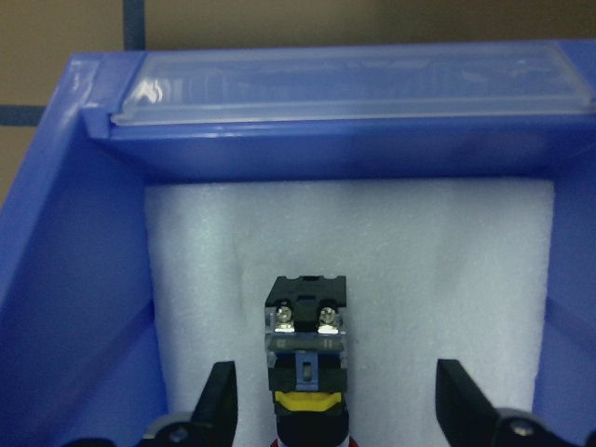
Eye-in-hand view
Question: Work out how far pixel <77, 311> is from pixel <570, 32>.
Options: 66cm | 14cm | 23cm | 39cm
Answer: 23cm

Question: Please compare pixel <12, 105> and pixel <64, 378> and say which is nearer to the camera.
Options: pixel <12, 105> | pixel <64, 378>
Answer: pixel <64, 378>

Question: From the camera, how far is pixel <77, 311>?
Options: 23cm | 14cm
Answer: 14cm

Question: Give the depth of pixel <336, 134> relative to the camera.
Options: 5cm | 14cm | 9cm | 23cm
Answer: 14cm

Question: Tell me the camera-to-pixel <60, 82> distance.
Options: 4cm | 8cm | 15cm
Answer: 15cm

